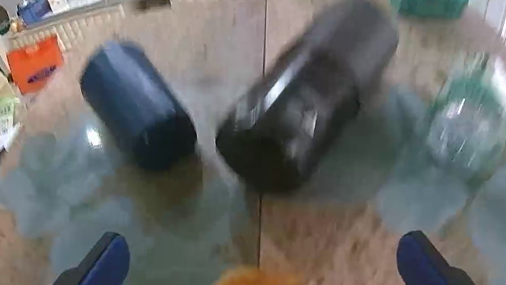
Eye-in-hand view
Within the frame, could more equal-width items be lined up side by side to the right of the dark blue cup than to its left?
Yes.
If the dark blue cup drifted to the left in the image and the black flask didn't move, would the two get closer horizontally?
No.
